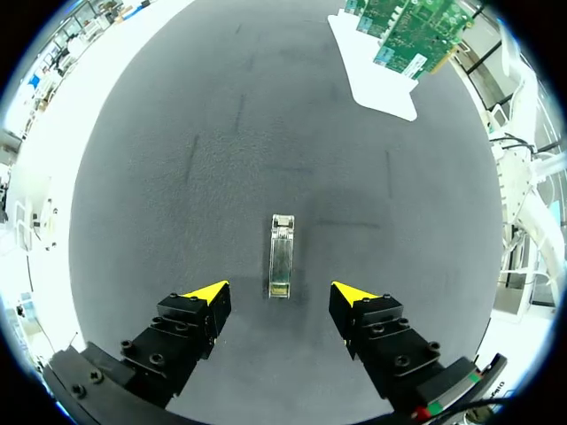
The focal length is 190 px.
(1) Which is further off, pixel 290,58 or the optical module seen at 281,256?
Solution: pixel 290,58
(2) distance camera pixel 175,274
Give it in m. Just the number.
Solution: 0.119
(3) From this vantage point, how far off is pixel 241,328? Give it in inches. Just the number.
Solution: 4.7
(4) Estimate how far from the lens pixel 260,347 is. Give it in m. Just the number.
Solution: 0.119
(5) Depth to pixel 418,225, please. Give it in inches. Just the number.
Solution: 5.6
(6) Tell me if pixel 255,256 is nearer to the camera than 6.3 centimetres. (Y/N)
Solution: N
